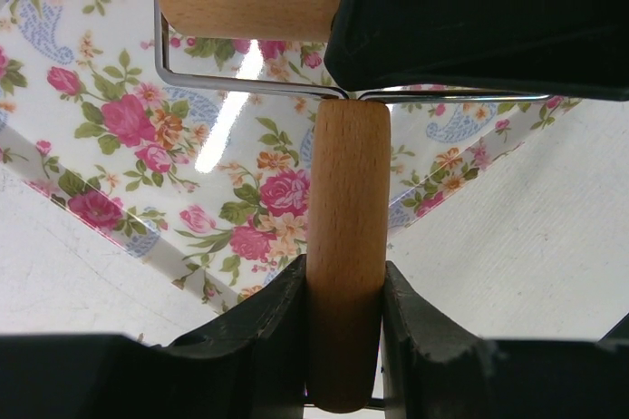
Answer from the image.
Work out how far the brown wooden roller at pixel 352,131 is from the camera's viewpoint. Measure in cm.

10.5 centimeters

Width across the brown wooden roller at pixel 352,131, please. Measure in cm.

2.2 centimeters

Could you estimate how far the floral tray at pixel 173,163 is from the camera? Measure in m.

0.213 meters

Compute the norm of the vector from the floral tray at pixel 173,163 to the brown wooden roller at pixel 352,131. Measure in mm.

147 millimeters

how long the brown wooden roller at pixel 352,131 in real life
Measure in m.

0.090 meters

